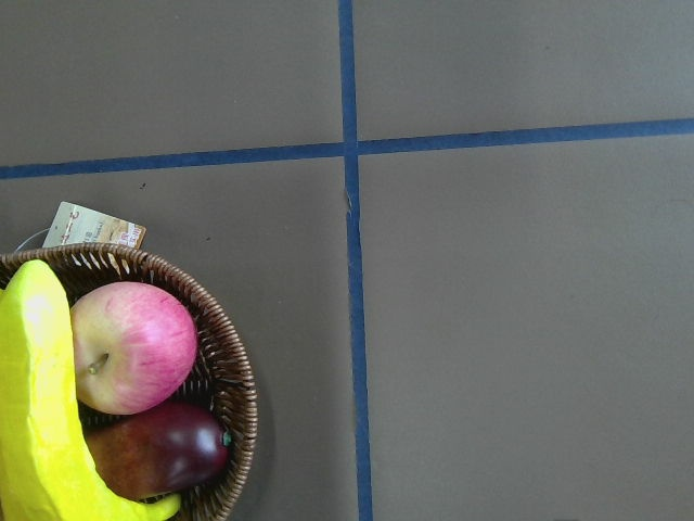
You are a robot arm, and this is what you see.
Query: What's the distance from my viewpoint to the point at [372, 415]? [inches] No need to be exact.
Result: 14 in
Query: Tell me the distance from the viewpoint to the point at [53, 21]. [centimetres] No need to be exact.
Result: 39 cm
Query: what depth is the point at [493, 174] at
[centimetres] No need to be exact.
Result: 35 cm
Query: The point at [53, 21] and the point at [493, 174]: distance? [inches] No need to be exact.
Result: 14 in
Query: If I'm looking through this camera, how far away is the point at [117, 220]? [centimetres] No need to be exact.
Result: 38 cm
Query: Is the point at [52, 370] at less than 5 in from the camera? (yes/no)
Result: No
